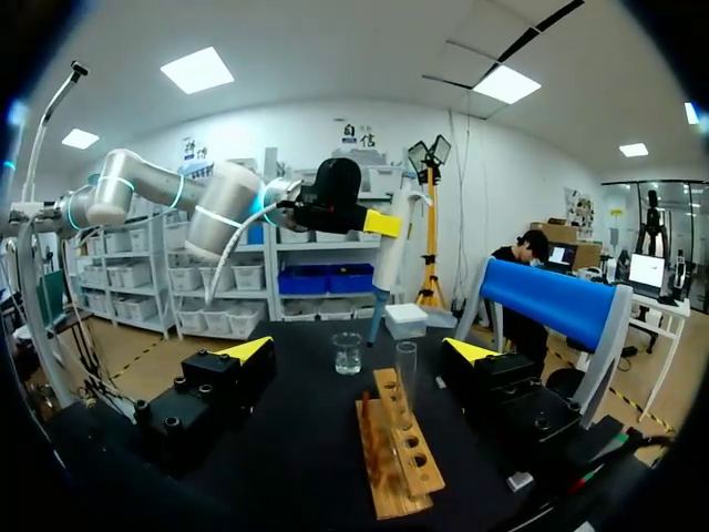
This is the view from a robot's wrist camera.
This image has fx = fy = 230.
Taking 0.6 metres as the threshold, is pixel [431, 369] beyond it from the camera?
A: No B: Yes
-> A
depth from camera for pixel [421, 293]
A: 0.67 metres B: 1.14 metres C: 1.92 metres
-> C
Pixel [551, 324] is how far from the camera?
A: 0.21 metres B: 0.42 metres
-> A
